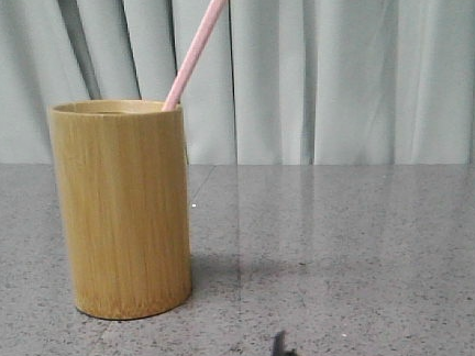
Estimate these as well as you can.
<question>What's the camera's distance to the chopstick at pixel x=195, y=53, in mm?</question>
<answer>323 mm</answer>
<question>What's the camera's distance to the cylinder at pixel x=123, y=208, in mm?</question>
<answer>323 mm</answer>
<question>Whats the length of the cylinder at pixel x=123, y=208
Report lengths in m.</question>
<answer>0.149 m</answer>
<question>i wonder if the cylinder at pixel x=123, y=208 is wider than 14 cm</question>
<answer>no</answer>
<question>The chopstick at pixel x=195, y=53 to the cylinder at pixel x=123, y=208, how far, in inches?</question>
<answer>4.0 in</answer>
